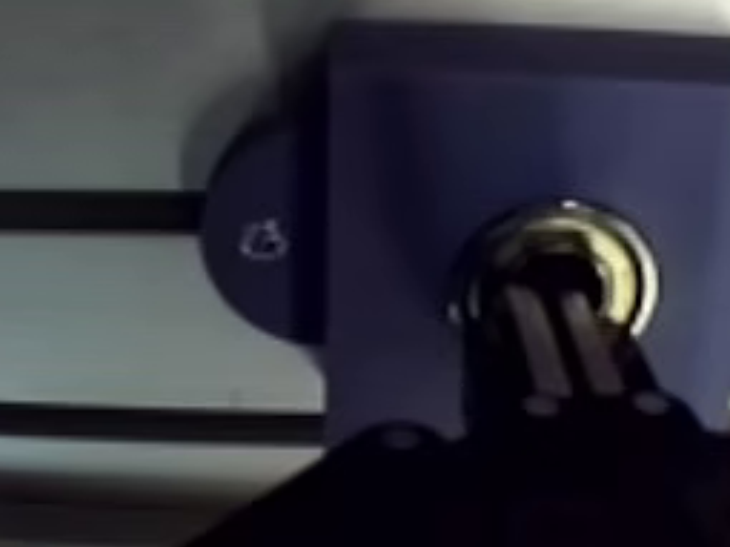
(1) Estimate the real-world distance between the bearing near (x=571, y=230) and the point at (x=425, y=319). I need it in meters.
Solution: About 0.029 m.
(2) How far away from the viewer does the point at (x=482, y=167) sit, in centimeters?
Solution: About 17.0 cm.
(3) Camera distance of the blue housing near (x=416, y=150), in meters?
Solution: About 0.169 m.
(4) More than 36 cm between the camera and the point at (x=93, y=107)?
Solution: No.
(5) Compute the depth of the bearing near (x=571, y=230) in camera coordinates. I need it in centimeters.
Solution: About 17.2 cm.
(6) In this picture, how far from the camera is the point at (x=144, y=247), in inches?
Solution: About 8.0 in.
